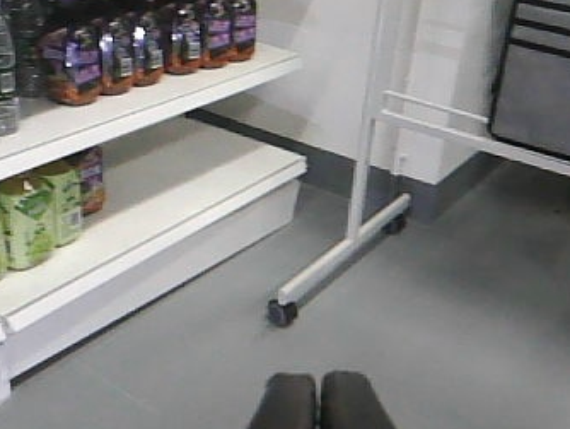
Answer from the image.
- distance camera point (338, 45)
Answer in meters. Roughly is fine.
- 1.9 meters.
- How far is it from point (367, 371) over to point (154, 156), in meters? Roughly is fine.
- 0.7 meters.
- Identify the one closer to the camera: point (154, 156) or point (413, 375).
- Point (413, 375).
- Where along the depth axis is point (98, 108), counting from the camera, in meters? Roughly is fine.
- 1.5 meters.
- how far away is point (183, 347) from the camera in this shot
Answer in meters. Roughly is fine.
- 1.5 meters.
- What's the z-distance of point (465, 122) from the camera, in meters? Roughly is fine.
- 1.7 meters.
- What's the distance to point (367, 371) from the camera position, in meters? Roughly is fine.
- 1.5 meters.
